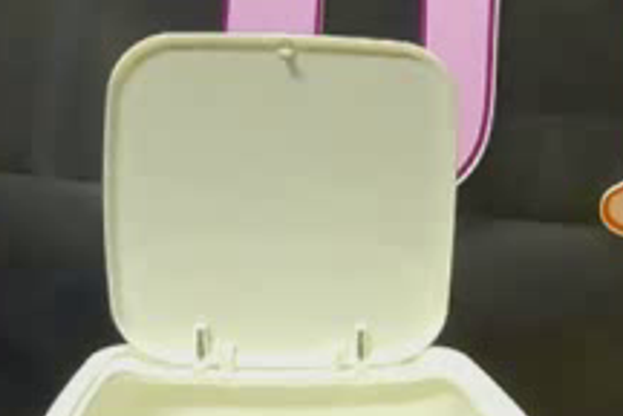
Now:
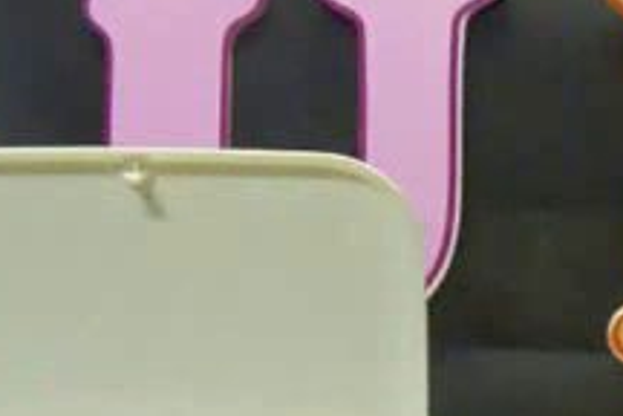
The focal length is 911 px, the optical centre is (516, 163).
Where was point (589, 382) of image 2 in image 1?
[585, 248]
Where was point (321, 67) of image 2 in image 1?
[393, 3]
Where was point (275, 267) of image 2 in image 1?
[364, 113]
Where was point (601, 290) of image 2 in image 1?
[596, 175]
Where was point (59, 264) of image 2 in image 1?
[232, 107]
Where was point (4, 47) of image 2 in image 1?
out of view
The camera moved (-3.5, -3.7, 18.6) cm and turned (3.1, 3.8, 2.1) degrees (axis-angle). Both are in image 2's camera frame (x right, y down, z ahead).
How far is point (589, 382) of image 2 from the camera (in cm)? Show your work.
Match in image 1: (585, 248)
Lens distortion: too large to triangulate
Depth ≈ 56.2 cm
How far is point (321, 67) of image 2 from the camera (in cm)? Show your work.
Match in image 1: (393, 3)
Lens distortion: too large to triangulate
Depth ≈ 57.7 cm
